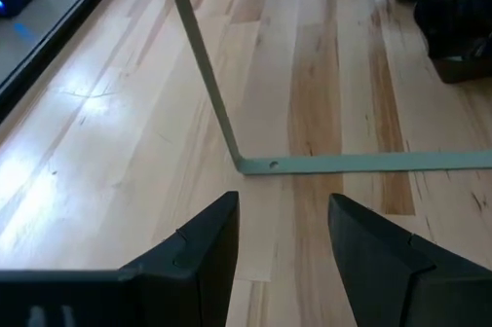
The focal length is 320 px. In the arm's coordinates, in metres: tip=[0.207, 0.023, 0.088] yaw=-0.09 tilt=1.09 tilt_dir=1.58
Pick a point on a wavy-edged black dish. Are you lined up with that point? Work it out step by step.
Wavy-edged black dish: at (490, 36)
Where the gripper would land if lowered vertically: (311, 301)
Error right in the picture ≈ 0.178 m
Error up in the picture ≈ 0.195 m
Picture right, in the arm's axes = (cos(yaw), sin(yaw)) = (cos(-0.09), sin(-0.09)) = (0.996, -0.090)
Picture up, in the arm's axes = (-sin(yaw), cos(yaw)) = (0.090, 0.996)
Move = error right × picture right + error up × picture up = 0.178 × (0.996, -0.090) + 0.195 × (0.090, 0.996) = (0.195, 0.178) m
New position = tip + move = (0.207, 0.023) + (0.195, 0.178) = (0.402, 0.201) m
Distance to move = √(0.195² + 0.178²) = 0.264 m
Lined up (within 0.02 m)? 0.264 ≥ 0.02, so no
